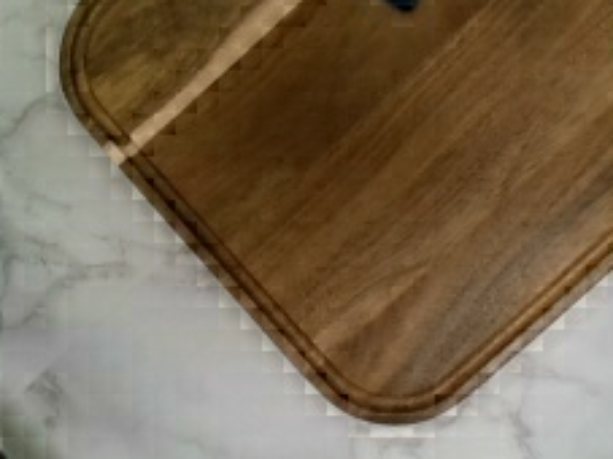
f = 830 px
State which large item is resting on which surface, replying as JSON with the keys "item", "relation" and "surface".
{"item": "wooden board", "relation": "on", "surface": "white marble-patterned surface"}
How far from the camera would you say point (576, 279) is in centimeters?
43.5 cm
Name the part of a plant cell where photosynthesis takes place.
The chloroplast
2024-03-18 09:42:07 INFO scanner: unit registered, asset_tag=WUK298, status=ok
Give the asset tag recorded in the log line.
WUK298
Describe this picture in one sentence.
A brown wooden board with rounded corners, a grooved edge and a pale stripe lies on a white marble-patterned surface, with a small dark object just visible at the top edge.
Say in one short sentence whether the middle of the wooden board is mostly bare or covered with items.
The middle of the wooden board is mostly bare.
How far away does the dark walnut tray at (463, 168) sit from the point where this was shot in centimeters?
44.6 cm
How far back from the lens is point (554, 76) in centimeters?
44.1 cm
